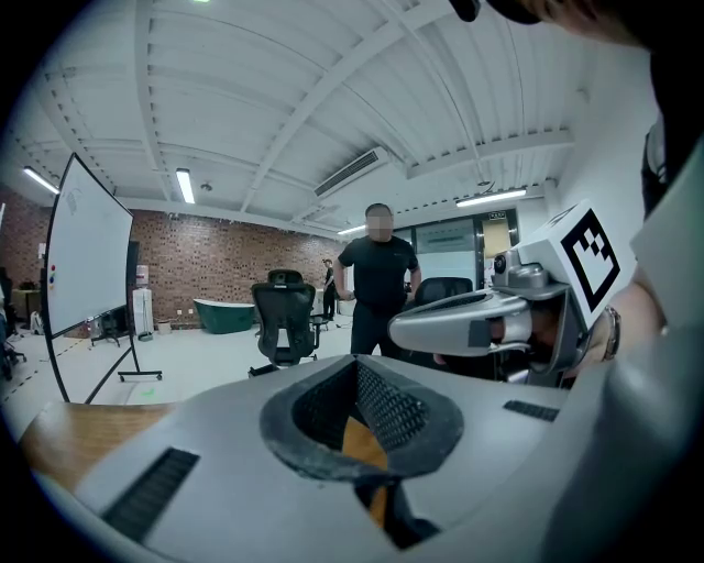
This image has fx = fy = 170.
Operator: Is the surface at (442, 213) or the surface at (483, 210) the nearer one?
Robot: The surface at (483, 210).
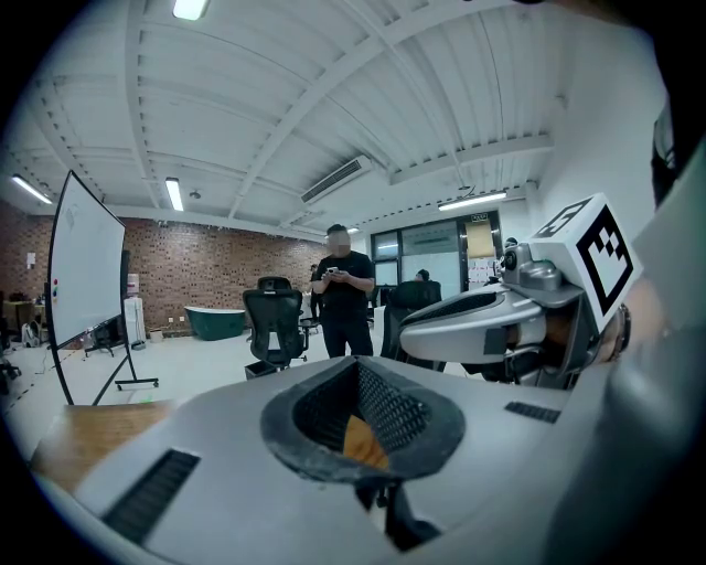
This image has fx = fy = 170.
Operator: Is the surface at (314, 245) or the surface at (239, 273) the nearer one?
Robot: The surface at (239, 273).
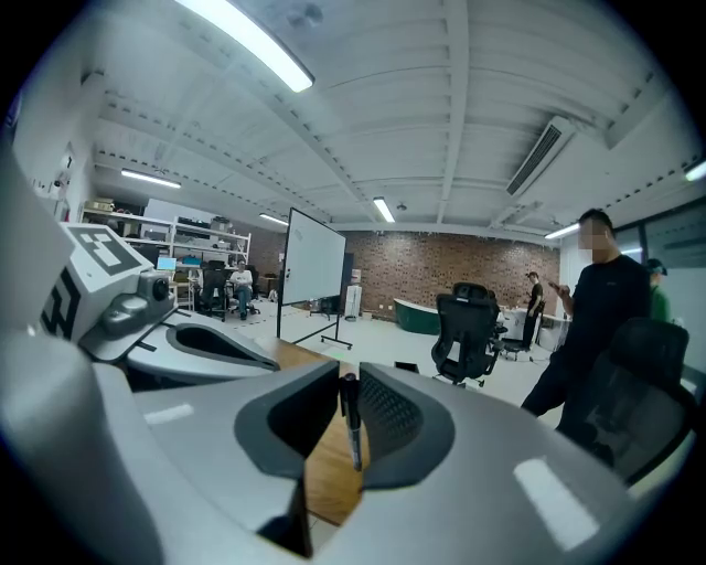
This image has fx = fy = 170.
Operator: Is the surface at (316, 243) or the surface at (460, 244) the nearer one?
Robot: The surface at (316, 243).
